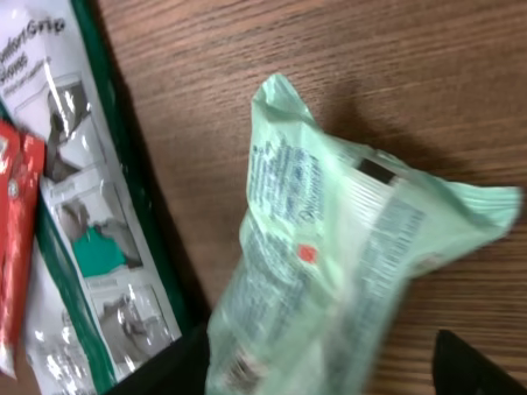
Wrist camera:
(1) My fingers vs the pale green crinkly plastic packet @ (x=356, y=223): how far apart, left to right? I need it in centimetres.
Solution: right by 0.9
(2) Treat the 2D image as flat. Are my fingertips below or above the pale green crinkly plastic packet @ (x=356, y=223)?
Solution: below
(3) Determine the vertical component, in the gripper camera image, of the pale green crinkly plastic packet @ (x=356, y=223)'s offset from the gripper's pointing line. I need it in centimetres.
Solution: up by 2.9
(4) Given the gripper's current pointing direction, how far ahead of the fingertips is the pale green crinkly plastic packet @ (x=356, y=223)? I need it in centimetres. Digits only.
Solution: 1.2
